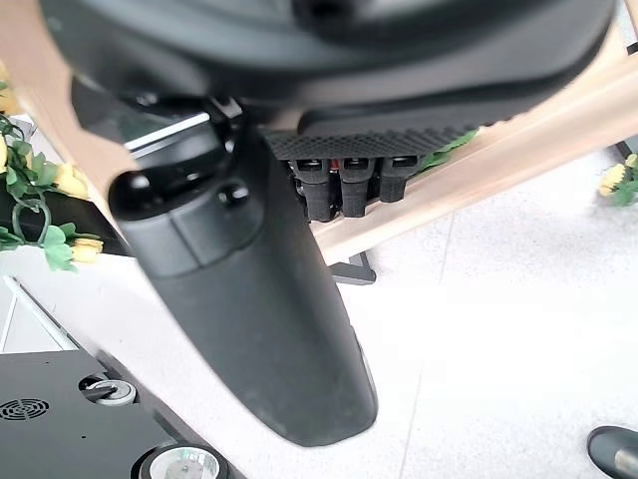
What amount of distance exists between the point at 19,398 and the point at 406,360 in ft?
3.119

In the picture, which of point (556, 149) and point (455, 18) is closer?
point (455, 18)

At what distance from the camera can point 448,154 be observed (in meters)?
0.134

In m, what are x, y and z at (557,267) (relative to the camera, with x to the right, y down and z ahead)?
(0.341, 0.029, 0.417)

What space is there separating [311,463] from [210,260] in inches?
26.58

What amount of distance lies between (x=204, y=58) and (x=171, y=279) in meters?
0.033

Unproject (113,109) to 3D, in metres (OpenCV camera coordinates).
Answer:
(-0.032, -0.022, 0.048)

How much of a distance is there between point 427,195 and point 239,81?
10.7 centimetres

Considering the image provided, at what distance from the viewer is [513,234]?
450 mm

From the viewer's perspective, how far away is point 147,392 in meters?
0.909

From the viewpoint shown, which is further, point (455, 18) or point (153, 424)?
point (153, 424)

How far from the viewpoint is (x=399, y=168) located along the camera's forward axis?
0.342ft

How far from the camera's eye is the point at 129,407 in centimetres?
81.1

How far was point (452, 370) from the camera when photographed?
46.9 centimetres

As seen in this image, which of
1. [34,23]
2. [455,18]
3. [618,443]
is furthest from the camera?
[618,443]

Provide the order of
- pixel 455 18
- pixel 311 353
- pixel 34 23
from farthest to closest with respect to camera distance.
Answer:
pixel 34 23
pixel 311 353
pixel 455 18

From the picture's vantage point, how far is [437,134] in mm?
67

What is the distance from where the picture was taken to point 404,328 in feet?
1.697

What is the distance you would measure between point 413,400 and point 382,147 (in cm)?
52.2

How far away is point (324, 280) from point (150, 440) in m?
0.884

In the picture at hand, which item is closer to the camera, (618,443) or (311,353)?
(311,353)

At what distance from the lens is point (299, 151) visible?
0.274 feet

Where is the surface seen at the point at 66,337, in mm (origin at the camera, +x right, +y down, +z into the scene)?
(-1077, 391, 1283)
